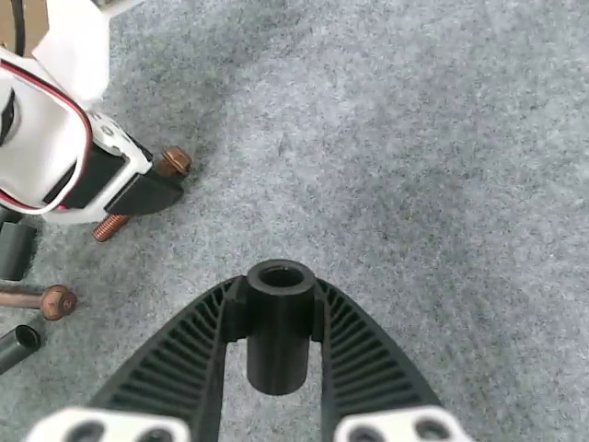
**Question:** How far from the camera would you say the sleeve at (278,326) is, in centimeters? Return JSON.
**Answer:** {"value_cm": 11.3}

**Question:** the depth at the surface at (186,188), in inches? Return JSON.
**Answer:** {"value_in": 10.2}

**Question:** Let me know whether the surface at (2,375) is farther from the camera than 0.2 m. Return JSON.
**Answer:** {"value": true}

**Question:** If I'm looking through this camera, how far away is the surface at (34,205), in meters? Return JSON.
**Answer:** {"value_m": 0.185}

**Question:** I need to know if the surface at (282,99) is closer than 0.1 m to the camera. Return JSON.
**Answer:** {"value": false}

